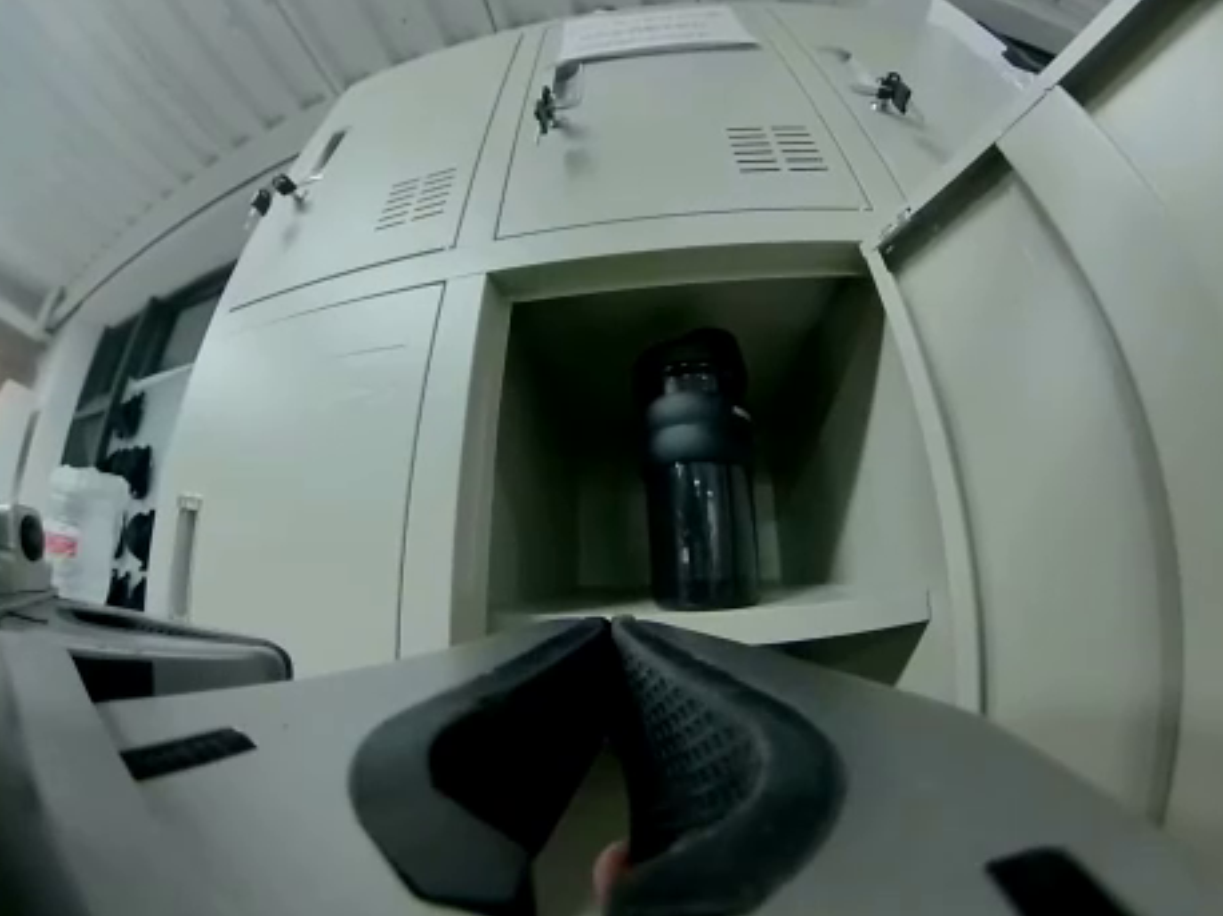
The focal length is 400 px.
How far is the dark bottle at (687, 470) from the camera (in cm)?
29.8
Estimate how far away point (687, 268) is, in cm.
25.5
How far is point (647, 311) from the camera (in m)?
0.31
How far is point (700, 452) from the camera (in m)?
0.28
